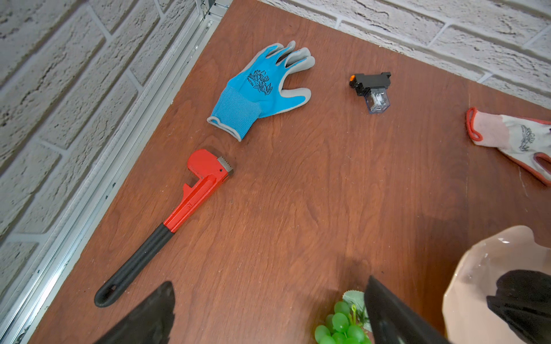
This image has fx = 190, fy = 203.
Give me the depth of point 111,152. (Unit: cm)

32.7

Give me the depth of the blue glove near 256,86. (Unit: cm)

33.6

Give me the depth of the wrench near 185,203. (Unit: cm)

26.8

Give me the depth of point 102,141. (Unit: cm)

32.5

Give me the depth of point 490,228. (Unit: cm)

31.3

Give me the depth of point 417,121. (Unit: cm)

36.5

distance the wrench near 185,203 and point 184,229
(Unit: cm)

3.6

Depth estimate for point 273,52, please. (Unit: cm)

35.6

